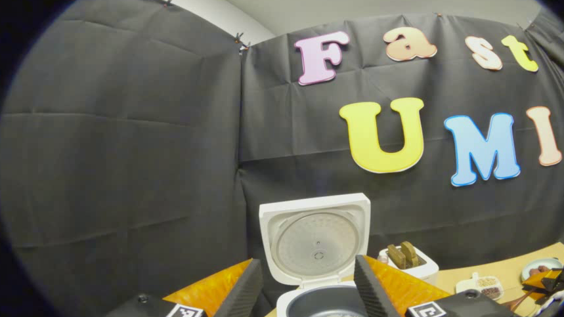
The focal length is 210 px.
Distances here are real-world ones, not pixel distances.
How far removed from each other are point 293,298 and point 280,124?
2.751 ft

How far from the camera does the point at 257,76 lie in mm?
1139

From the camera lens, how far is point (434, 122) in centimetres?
68.0

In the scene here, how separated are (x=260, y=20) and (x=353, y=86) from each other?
8.352ft

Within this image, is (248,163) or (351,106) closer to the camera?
(351,106)

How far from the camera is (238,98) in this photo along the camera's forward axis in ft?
3.80

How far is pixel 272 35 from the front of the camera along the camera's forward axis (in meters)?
2.72

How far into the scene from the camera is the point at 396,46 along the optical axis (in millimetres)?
766

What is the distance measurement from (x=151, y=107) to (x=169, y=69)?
9.17 inches

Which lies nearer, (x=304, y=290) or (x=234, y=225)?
(x=304, y=290)

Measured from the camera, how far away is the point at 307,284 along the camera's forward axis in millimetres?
473

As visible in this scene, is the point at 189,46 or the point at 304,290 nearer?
the point at 304,290

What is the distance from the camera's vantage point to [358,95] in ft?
2.79

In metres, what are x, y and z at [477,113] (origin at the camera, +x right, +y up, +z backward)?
(0.797, 0.228, -0.566)

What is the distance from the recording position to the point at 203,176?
0.88 metres

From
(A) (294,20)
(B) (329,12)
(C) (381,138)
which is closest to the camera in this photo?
(C) (381,138)

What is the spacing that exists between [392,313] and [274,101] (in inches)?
42.59

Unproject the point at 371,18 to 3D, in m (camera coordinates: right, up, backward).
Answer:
(0.466, 0.911, -0.841)

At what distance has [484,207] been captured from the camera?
530mm

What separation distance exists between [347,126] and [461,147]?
1.676 feet

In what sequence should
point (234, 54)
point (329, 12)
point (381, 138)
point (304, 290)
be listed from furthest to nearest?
point (329, 12), point (234, 54), point (381, 138), point (304, 290)

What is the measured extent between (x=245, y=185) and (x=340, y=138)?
547 millimetres

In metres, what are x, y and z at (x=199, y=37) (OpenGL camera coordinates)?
(-0.478, 0.760, -0.913)
